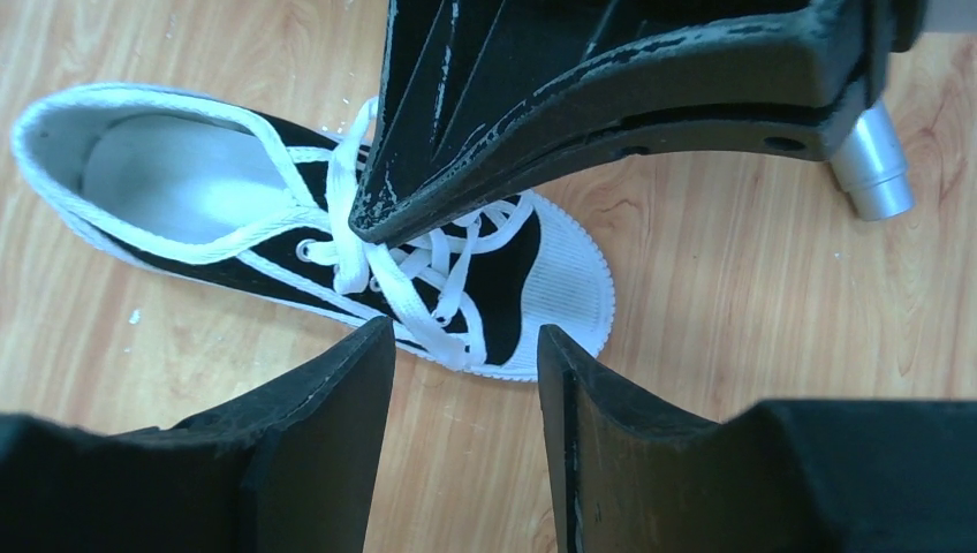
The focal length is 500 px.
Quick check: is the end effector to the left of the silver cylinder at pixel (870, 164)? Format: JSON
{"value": true}

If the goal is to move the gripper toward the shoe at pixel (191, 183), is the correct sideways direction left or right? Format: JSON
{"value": "left"}

